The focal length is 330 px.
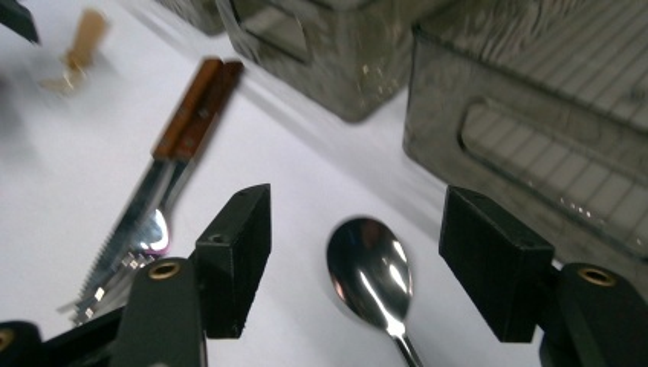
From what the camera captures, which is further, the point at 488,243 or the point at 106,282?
the point at 106,282

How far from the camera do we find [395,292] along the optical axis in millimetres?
146

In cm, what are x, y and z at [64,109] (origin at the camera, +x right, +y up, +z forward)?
(-21.5, 6.2, 27.3)

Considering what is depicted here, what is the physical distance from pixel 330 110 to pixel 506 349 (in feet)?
0.529

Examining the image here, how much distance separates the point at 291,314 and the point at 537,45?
246mm

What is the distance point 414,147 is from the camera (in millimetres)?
181

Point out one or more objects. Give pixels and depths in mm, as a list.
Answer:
- metal spoon (372, 271): 150 mm

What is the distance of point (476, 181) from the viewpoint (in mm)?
159

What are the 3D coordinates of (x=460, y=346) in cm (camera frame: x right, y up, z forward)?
(5.6, -6.7, 13.5)

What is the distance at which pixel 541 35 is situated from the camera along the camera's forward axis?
24.1cm

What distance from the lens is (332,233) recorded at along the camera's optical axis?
6.47 inches

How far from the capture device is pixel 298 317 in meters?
0.151

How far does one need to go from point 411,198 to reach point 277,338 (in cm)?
9.7

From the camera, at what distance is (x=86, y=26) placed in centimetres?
32.5

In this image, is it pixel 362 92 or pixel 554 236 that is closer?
pixel 554 236

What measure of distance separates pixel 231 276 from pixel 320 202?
118mm

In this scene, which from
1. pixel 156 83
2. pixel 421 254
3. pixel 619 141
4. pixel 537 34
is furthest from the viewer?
pixel 156 83

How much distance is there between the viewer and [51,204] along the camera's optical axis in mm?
214
